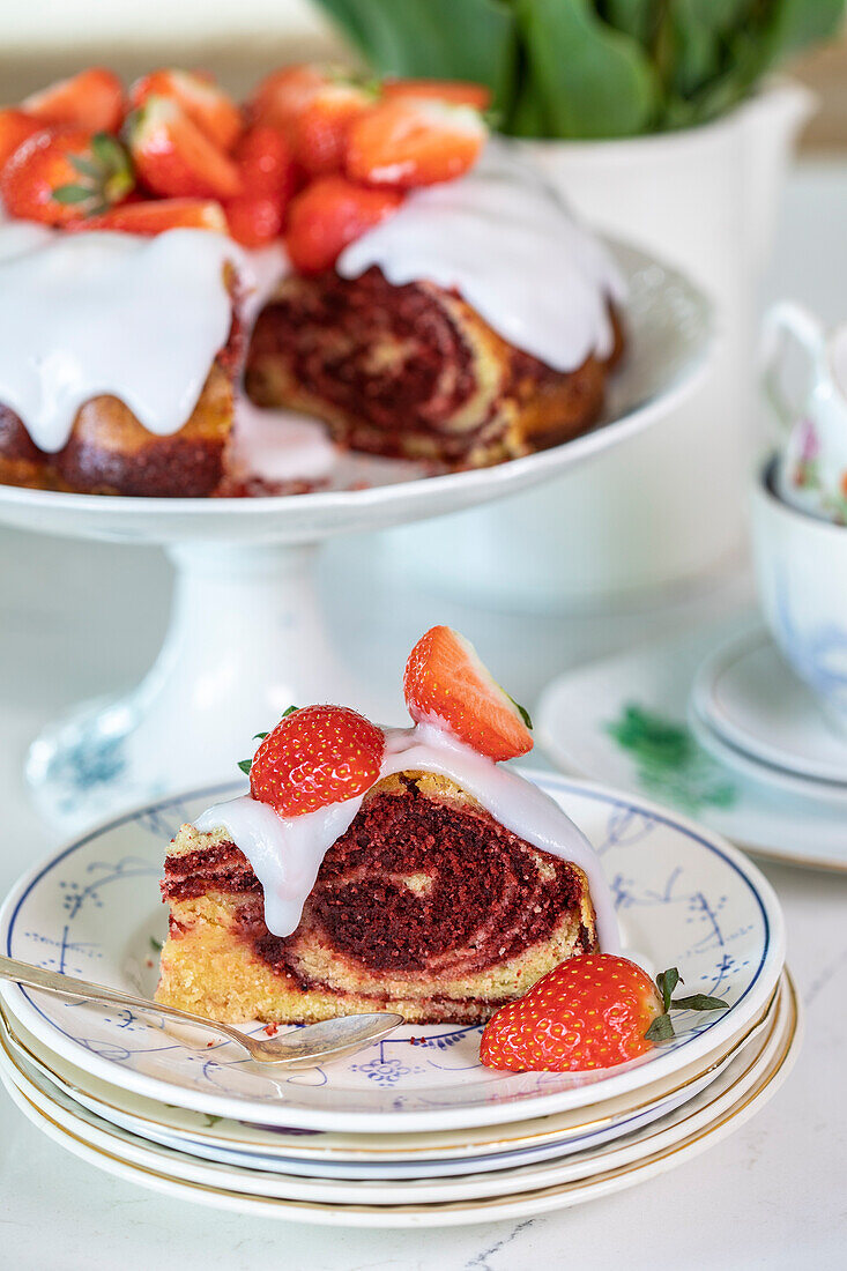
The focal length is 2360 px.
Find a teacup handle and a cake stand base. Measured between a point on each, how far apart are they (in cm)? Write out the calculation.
Teacup handle: pixel (773, 351), depth ~ 67.4 cm
Cake stand base: pixel (198, 685), depth ~ 67.6 cm
Difference across the image ~ 19.0 cm
Depth difference = 67.6 - 67.4 = 0.2 cm
Distance = sqrt(difference across the image**2 + depth difference**2) = sqrt(19.0**2 + 0.2**2) = 19.0 cm
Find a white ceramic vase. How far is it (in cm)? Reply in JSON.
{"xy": [703, 436], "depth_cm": 81.3}
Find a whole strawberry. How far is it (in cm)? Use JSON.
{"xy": [586, 1017], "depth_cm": 47.9}
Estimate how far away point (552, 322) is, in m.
0.672
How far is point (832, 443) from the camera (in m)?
0.620
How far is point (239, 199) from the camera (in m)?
0.690
